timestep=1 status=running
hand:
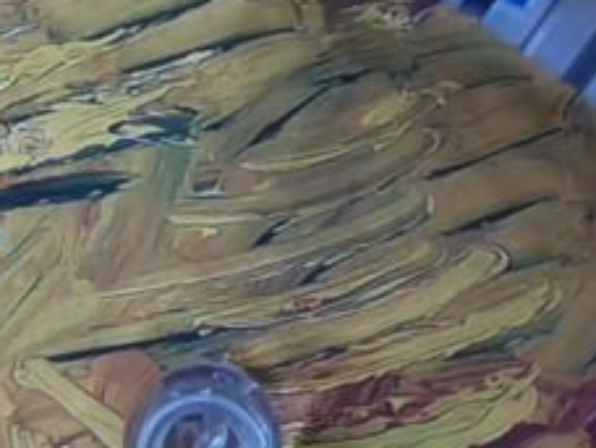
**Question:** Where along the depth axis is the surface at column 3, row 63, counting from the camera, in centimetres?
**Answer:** 38.5

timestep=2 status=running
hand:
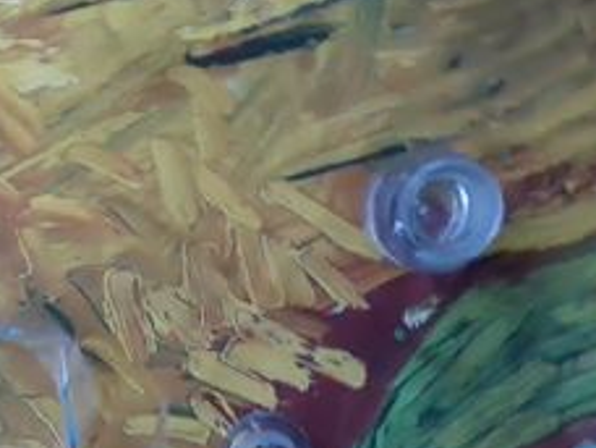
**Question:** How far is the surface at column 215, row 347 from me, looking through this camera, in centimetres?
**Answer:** 49.2

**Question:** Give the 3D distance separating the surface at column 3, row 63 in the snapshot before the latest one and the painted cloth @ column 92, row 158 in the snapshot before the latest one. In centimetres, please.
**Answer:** 4.3

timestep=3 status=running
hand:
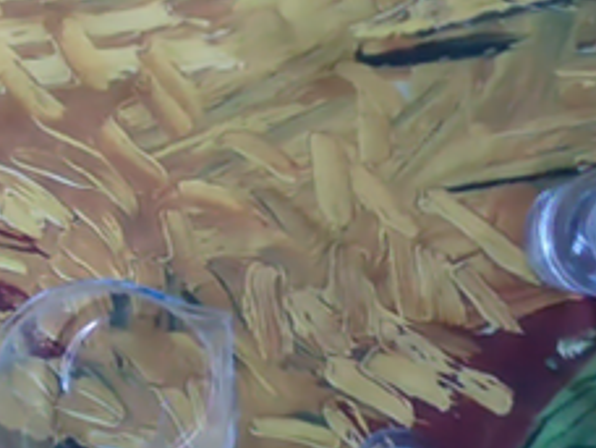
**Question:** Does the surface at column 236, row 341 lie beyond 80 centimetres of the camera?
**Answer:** No.

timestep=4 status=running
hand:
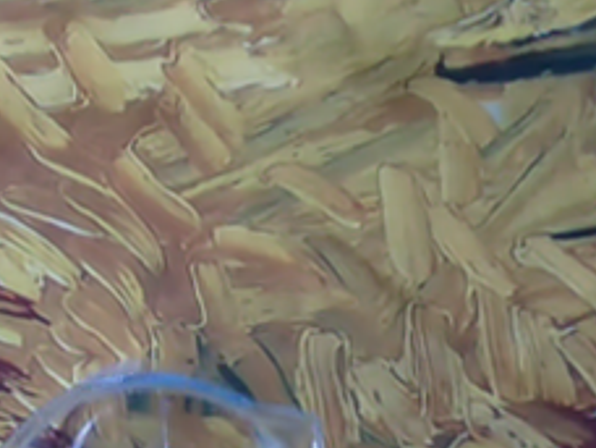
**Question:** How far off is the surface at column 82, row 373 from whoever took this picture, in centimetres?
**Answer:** 37.4

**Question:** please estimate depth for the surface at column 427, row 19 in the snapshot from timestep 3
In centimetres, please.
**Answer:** 48.7

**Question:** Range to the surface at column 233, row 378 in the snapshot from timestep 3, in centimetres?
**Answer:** 47.7

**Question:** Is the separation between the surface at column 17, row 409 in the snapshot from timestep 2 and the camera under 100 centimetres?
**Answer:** Yes.

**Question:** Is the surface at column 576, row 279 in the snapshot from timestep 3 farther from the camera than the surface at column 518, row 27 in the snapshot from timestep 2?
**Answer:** No.

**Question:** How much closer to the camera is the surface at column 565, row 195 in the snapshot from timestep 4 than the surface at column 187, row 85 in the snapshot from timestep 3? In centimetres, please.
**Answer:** 8.5

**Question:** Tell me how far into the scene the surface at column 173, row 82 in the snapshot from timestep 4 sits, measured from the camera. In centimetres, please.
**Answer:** 38.1

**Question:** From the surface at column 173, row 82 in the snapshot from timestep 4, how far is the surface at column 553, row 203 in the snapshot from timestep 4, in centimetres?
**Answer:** 12.8

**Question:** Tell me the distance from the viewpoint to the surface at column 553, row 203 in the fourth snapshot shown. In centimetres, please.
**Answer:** 39.3

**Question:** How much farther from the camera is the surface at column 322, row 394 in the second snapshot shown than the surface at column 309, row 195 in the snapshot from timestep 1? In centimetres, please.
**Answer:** 10.7

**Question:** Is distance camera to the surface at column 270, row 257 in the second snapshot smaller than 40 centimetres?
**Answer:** No.

